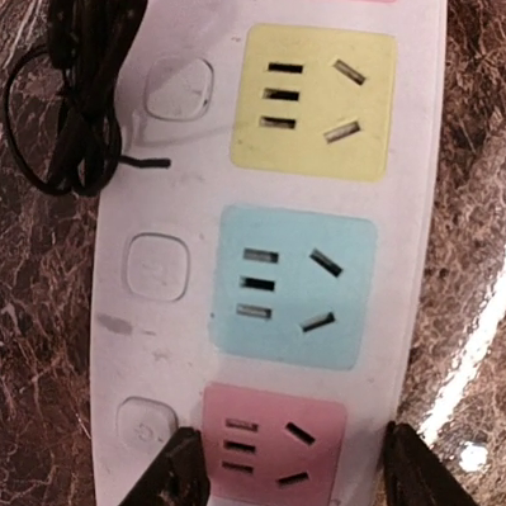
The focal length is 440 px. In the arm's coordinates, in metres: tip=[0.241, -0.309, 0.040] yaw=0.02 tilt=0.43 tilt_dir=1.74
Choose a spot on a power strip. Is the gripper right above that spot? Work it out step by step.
Power strip: pixel (258, 272)
Going straight down, the gripper lands at: (301, 447)
Error right in the image ≈ -0.008 m
Error up in the image ≈ 0.043 m
Image right, in the arm's axes = (cos(yaw), sin(yaw)) = (cos(0.02), sin(0.02)) = (1.000, 0.020)
Image up, in the arm's axes = (-sin(yaw), cos(yaw)) = (-0.020, 1.000)
Move = error right × image right + error up × image up = -0.008 × (1.000, 0.020) + 0.043 × (-0.020, 1.000) = (-0.009, 0.043) m
Target = tip + move = (0.241, -0.309) + (-0.009, 0.043) = (0.232, -0.266) m
Distance to move = √((-0.009)² + 0.043²) = 0.044 m
Lined up (within 0.02 m)? 0.044 ≥ 0.02, so no
